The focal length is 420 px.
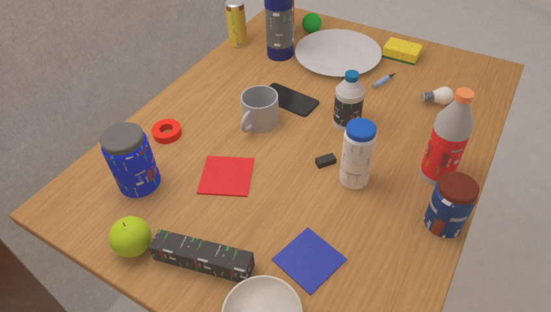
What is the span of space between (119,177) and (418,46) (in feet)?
2.787

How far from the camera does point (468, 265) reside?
1663 mm

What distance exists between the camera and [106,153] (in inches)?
30.72

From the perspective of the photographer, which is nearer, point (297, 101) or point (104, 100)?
point (297, 101)

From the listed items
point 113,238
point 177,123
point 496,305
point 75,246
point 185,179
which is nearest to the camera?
point 113,238

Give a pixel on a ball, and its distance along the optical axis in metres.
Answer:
(311,23), 1.249 metres

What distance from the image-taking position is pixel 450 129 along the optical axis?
75.7 cm

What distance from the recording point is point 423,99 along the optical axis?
1022 millimetres

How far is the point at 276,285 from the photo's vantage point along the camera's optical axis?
70.4 centimetres

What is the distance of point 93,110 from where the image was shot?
1192mm

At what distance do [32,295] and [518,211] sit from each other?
1.936 metres

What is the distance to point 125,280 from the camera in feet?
2.430

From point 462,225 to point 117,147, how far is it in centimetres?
64.0

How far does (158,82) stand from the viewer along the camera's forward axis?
1.384 metres

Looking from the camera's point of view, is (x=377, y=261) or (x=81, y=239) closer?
(x=377, y=261)

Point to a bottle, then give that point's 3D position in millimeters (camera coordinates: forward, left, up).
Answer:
[448,138], at (769, -316, 33)

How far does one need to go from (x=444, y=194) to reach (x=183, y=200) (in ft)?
1.627

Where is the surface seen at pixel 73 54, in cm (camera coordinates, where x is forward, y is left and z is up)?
(107.1, 51.5, 25.9)

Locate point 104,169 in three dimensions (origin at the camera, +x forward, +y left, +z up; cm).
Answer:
(92.8, 37.6, -2.9)
